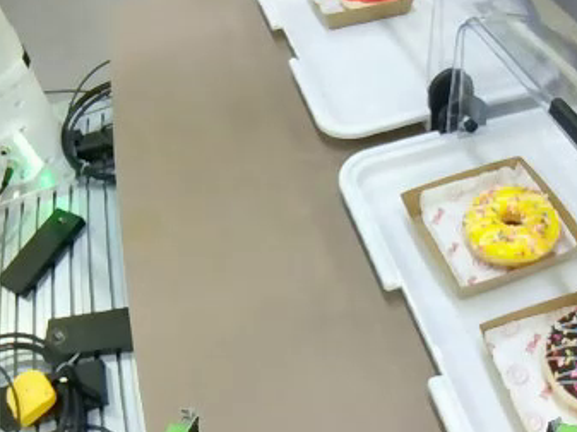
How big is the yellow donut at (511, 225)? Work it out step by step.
Physical span ~ 9.2 cm
Edge pixels: (464, 227), (559, 227)
Apparent span = 559 - 464 = 95 px
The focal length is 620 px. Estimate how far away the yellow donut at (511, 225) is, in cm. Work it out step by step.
Depth = focal length * physical span / apparent span = 620 * 9.2 / 95 = 60.0 cm
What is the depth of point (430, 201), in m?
0.629
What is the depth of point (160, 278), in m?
0.612
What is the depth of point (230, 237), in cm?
63.8
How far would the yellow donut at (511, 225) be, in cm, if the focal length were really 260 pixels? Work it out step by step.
Depth = focal length * physical span / apparent span = 260 * 9.2 / 95 = 25.2 cm
